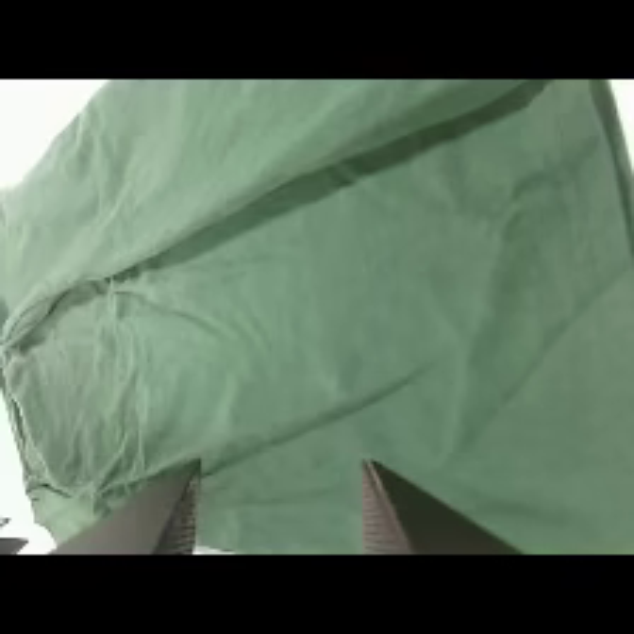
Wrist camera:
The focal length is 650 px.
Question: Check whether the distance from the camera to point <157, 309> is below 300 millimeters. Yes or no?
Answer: No

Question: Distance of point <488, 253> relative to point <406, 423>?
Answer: 91 millimeters

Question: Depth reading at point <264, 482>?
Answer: 404 millimeters

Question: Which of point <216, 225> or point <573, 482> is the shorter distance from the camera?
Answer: Point <573, 482>

